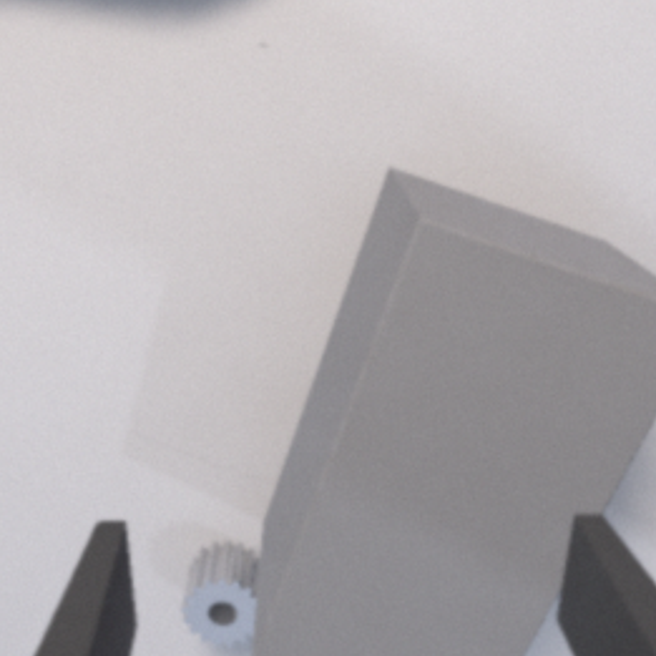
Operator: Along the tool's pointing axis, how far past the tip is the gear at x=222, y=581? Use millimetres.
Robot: 118mm.
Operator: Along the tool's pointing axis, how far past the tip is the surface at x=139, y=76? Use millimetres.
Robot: 146mm.
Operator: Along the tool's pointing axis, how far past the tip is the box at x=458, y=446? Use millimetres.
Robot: 69mm.
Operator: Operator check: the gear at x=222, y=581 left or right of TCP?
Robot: Left.
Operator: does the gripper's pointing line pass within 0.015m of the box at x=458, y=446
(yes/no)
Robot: No.
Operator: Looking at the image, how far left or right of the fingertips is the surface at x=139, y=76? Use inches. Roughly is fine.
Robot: Left 2in.
